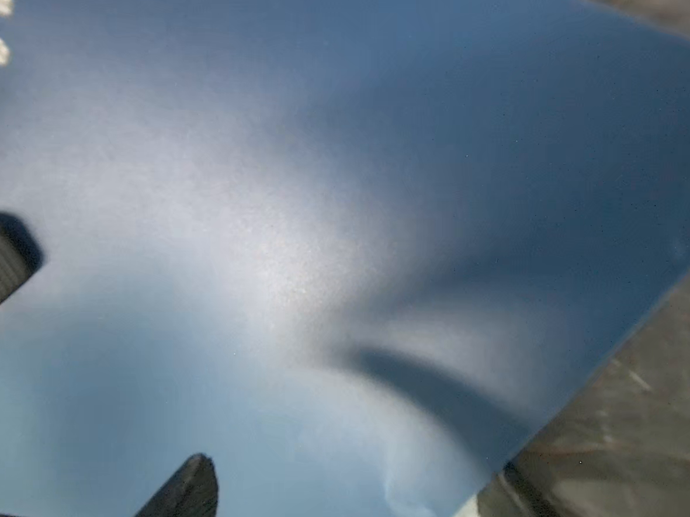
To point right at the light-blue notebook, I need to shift 0.3 cm right and 6.4 cm up.
